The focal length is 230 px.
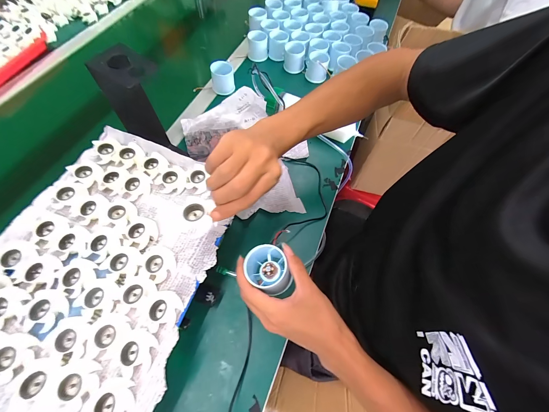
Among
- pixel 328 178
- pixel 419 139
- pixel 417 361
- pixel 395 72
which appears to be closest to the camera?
pixel 417 361

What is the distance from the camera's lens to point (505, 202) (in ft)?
0.616

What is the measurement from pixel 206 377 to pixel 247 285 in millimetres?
170

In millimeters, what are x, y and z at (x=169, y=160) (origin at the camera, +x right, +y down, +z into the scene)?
(-170, -74, 379)

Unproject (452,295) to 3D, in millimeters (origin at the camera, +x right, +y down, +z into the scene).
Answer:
(161, 81, 212)

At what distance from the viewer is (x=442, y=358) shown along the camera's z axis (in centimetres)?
21.8

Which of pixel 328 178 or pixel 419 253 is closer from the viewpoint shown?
pixel 419 253

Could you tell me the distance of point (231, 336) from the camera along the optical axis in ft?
1.136

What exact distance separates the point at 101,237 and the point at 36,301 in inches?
3.55

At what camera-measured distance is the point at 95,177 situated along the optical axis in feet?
1.159

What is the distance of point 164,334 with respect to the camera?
26.4 centimetres

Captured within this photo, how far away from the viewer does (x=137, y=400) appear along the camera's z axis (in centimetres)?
23.5

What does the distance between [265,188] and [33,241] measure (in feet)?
1.043

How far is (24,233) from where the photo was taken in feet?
1.006

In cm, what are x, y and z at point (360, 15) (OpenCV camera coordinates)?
(25.0, -55.0, 67.8)

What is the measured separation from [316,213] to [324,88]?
0.693 feet

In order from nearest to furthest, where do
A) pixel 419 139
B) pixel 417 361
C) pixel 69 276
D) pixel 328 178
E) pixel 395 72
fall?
pixel 417 361 → pixel 69 276 → pixel 395 72 → pixel 328 178 → pixel 419 139

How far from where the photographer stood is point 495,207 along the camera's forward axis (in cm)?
19.5

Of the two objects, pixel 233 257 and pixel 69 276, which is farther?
pixel 233 257

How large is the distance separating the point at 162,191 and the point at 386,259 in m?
0.343

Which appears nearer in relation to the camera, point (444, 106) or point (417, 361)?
point (417, 361)

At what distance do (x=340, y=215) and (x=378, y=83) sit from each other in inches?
13.32

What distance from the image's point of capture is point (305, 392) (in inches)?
22.60
